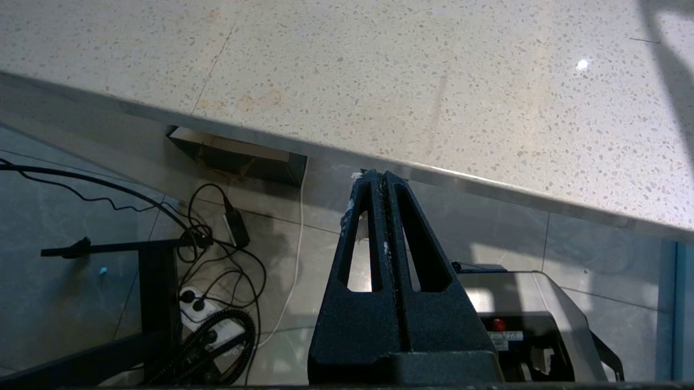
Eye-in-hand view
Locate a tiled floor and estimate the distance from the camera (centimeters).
(70, 303), 110.1 centimeters
